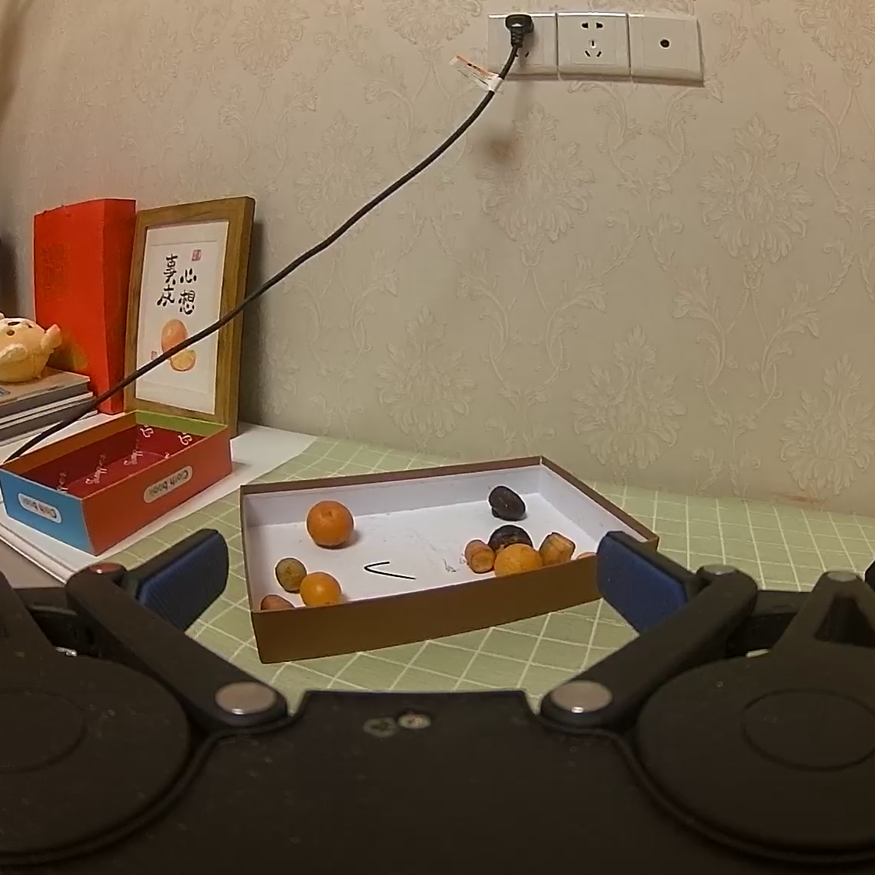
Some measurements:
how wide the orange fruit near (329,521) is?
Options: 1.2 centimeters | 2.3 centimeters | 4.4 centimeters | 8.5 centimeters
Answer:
4.4 centimeters
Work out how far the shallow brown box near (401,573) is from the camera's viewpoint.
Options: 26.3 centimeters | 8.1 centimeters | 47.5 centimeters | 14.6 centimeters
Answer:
47.5 centimeters
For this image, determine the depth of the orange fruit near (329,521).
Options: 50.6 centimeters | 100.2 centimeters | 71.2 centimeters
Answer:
50.6 centimeters
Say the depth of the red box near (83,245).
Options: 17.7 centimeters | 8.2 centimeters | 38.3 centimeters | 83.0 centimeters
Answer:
83.0 centimeters
